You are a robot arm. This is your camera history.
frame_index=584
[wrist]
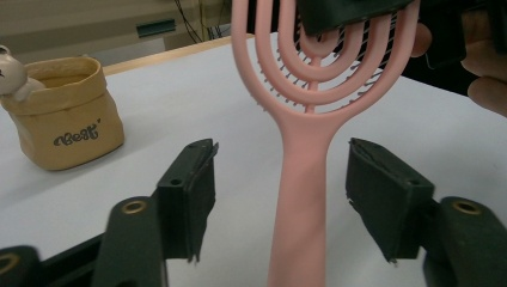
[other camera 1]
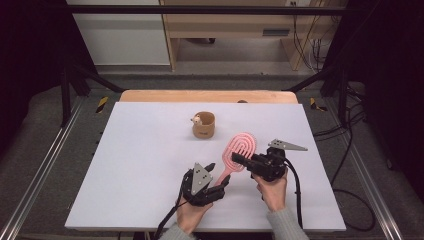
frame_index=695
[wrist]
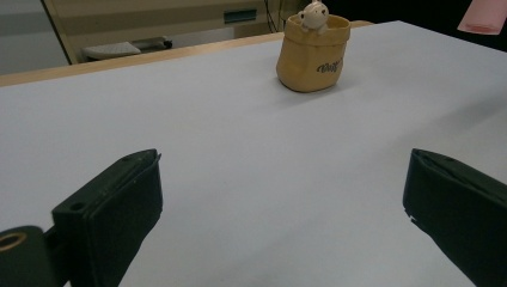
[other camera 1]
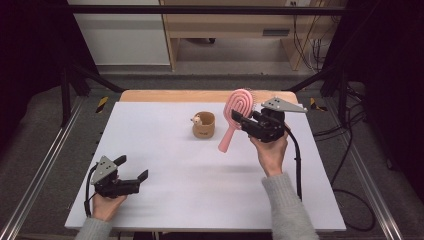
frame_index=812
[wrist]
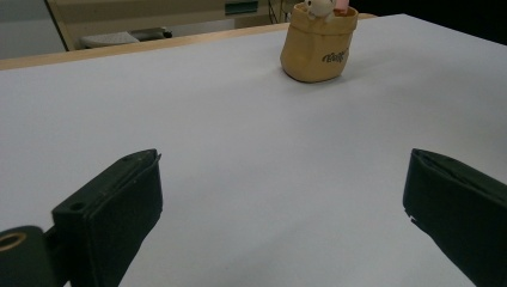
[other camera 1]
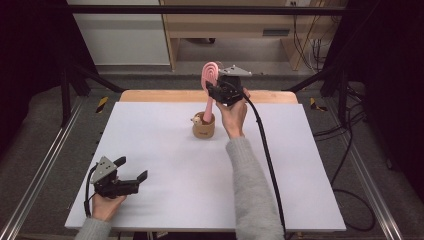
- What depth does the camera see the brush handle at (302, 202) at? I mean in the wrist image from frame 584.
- 11.0 cm.
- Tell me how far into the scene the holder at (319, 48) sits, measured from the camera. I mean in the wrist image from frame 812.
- 29.4 cm.
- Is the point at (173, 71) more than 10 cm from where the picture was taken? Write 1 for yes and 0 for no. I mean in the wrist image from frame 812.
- 1
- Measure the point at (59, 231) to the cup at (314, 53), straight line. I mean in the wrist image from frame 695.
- 29.2 cm.
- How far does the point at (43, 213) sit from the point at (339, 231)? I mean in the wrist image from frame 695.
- 20.7 cm.
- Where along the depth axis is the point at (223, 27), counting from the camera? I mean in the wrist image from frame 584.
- 162.9 cm.
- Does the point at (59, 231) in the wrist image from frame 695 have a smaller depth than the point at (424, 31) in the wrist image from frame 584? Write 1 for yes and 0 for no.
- 1
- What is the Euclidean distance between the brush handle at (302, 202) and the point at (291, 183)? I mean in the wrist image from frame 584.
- 0.9 cm.
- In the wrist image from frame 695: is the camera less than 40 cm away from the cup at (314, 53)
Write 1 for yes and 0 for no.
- 1
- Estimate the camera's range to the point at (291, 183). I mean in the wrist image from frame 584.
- 11.1 cm.
